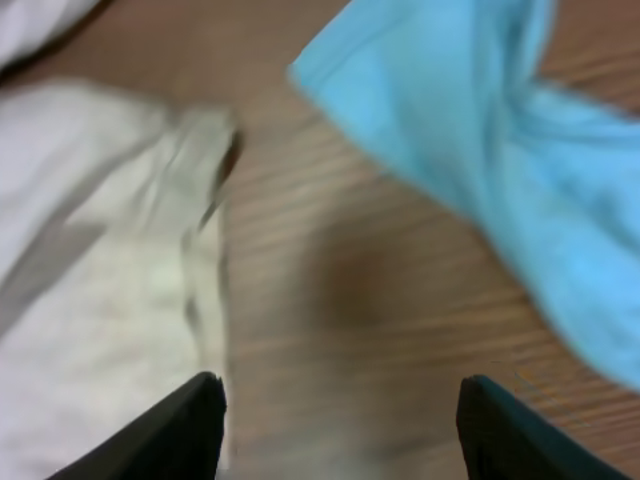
[request] Guess how far pixel (354, 184) is from the lens. In cm, please.
[reply] Around 24.1 centimeters.
[request] Compare the depth of pixel (483, 450) and pixel (16, 359). Which is farther?
[reply] Farther: pixel (16, 359)
[request] distance from camera to pixel (214, 238) in cm?
[reply] I'd say 24.7 centimeters.
[request] Estimate the camera's range to the light-blue shirt at (611, 228). In cm, please.
[reply] It's about 22.3 centimeters away.
[request] Estimate the distance between the camera and pixel (558, 131). In cm, please.
[reply] It's roughly 21.9 centimeters from the lens.
[request] Pixel (312, 359) — depth in cm?
[reply] It's about 24.9 centimeters away.
[request] Please report the distance between the lens and pixel (270, 324). In cm, please.
[reply] Looks like 24.9 centimeters.
